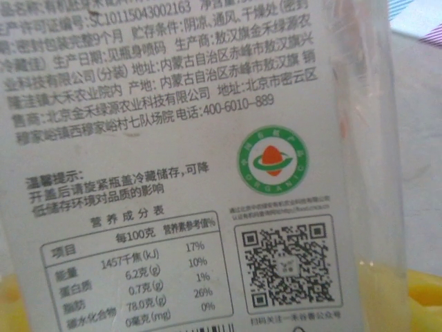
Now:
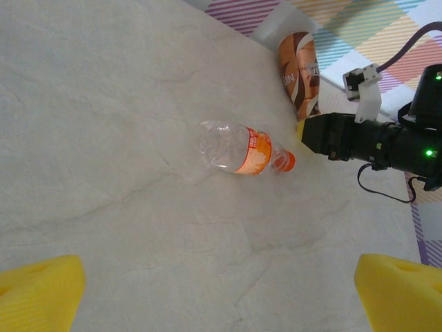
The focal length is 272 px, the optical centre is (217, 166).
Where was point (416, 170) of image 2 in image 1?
moved
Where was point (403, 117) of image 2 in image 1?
moved
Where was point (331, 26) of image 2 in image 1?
out of view
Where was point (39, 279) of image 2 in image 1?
on the gripper
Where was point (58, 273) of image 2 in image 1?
on the gripper
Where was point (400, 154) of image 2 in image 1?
moved
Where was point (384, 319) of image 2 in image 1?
on the gripper
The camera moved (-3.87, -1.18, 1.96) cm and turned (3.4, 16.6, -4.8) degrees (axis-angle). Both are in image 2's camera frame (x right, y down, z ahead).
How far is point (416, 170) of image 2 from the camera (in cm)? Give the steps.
In image 1: it moved, so can't triangulate
Depth ≈ 31.0 cm
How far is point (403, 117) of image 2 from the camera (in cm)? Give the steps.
In image 1: it moved, so can't triangulate
Depth ≈ 33.0 cm
